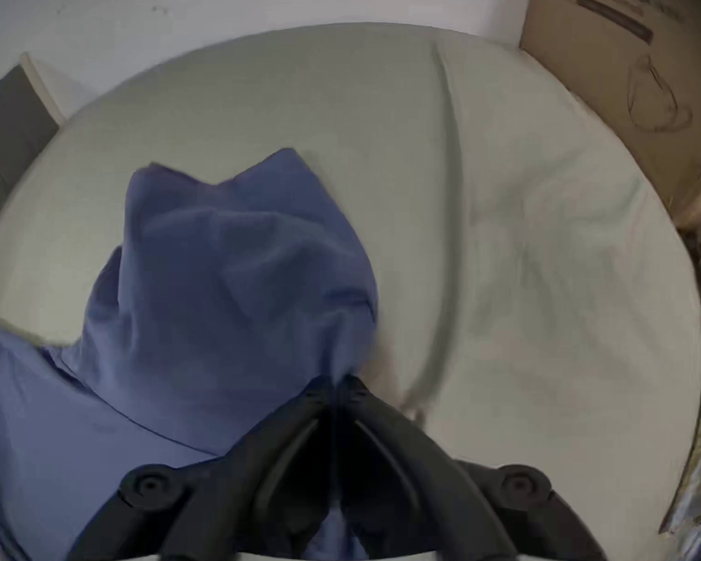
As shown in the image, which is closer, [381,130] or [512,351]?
[512,351]

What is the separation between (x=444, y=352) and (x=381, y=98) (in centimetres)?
22.4

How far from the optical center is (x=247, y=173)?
15.8 centimetres

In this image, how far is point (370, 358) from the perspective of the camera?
111mm

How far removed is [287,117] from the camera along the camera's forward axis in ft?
0.636

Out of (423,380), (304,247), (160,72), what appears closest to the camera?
(423,380)

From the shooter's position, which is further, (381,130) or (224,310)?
(381,130)

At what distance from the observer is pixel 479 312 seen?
119mm

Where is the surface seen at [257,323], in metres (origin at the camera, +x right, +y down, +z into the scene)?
(-0.044, 0.021, 0.118)

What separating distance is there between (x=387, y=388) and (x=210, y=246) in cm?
11.6

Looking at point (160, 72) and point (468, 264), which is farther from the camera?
point (160, 72)

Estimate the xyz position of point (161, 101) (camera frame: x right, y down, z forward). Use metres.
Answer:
(-0.272, -0.260, 0.253)

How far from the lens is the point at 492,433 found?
3.72 inches

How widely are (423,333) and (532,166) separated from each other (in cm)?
17.2

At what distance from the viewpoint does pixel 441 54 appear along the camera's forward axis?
286mm

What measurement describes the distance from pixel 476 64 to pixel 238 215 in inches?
15.97

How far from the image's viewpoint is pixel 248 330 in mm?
117

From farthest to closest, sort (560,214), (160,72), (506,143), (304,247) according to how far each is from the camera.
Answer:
(160,72) > (506,143) > (560,214) > (304,247)

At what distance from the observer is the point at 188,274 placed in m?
0.126

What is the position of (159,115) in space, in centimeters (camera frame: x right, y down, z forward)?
(-24.1, -21.0, 22.9)

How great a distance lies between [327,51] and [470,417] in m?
0.444

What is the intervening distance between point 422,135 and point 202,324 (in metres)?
0.197

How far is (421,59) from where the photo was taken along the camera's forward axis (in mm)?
268
